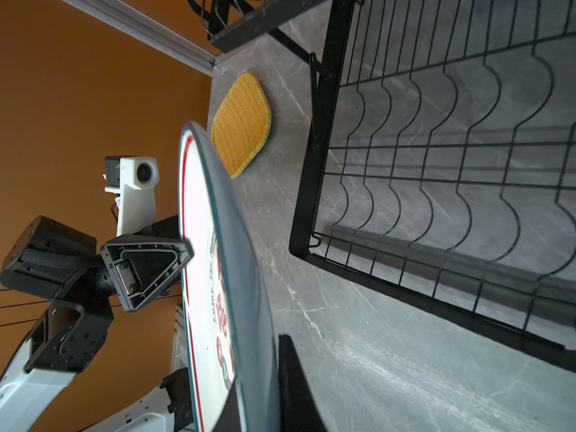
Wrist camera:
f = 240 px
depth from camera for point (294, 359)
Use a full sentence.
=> Relative to the camera, point (294, 359) sits at a depth of 3.0 inches.
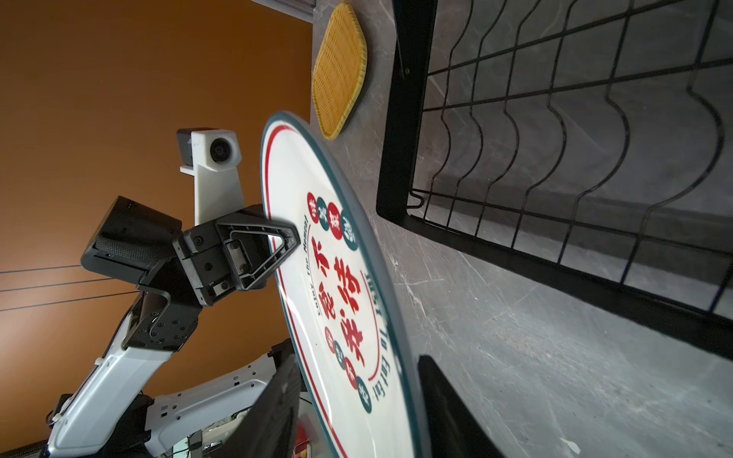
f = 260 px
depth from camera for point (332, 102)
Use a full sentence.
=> Relative to the camera, point (332, 102) sits at a depth of 21.7 inches.
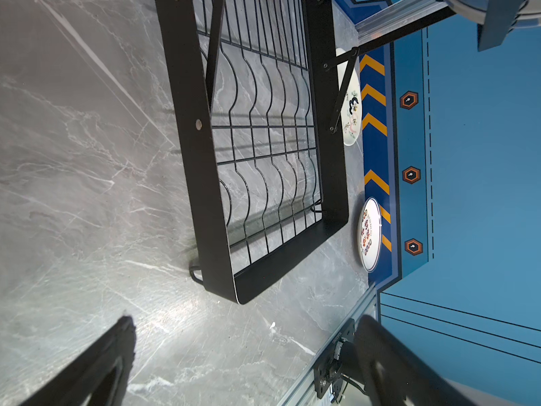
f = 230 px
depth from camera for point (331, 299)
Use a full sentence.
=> Relative to the camera, point (331, 299) sits at a depth of 21.0 inches.
